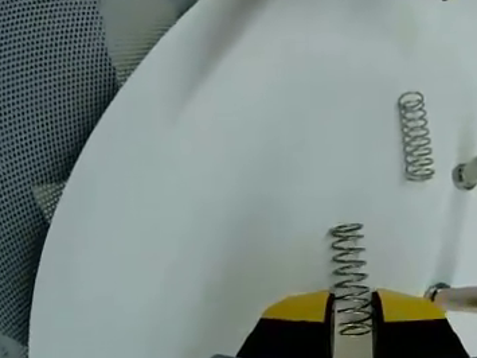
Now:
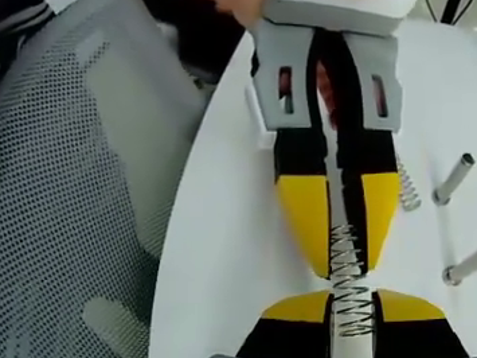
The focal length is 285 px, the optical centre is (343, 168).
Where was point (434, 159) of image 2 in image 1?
[473, 123]
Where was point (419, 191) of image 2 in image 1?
[437, 157]
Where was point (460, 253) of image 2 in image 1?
[462, 267]
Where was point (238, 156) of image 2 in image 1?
[216, 46]
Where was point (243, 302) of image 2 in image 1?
[143, 229]
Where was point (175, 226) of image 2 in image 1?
[114, 114]
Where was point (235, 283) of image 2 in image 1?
[143, 201]
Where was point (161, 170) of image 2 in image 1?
[130, 48]
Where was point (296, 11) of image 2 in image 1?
out of view
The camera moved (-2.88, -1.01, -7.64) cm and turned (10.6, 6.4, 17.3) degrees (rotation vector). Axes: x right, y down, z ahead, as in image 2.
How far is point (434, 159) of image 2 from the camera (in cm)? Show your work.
Match in image 1: (473, 123)
Lens distortion: too large to triangulate
Estimated depth ≈ 27.0 cm
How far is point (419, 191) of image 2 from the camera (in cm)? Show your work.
Match in image 1: (437, 157)
Lens distortion: small
With the camera's turn undone = (437, 157) rotated by (-10.6, -6.4, -17.3) degrees = (404, 187)
Disparity in x = 404 - 419 = -15 px
Pixels from centre = 404 - 343 = 61 px
Depth = (focal length · move right - pixels from centre · move ahead) / disparity = (285 · (-2.88) - 61 · (-7.64)) / (-15) = (-820.8 - (-466.04)) / (-15) = -354.76 / (-15) = 23.7 cm
